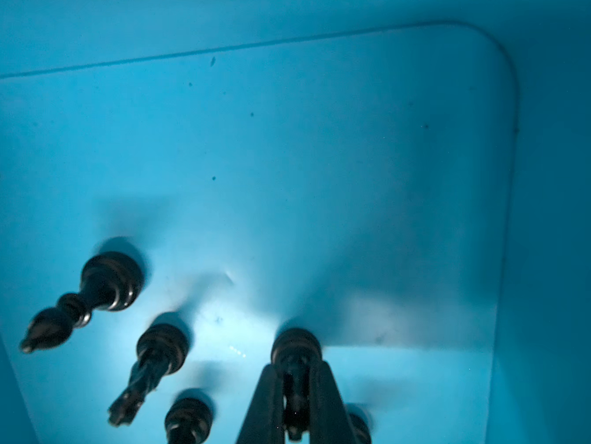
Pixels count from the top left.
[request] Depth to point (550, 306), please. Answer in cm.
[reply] That's 7.4 cm.
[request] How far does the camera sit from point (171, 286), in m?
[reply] Approximately 0.105 m.
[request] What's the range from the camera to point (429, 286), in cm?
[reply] Point (429, 286) sits about 9.7 cm away.
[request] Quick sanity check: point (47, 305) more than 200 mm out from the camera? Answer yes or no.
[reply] no
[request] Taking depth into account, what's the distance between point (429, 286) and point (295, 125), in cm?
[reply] Best guess: 6.4 cm.
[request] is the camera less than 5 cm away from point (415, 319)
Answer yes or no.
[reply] no
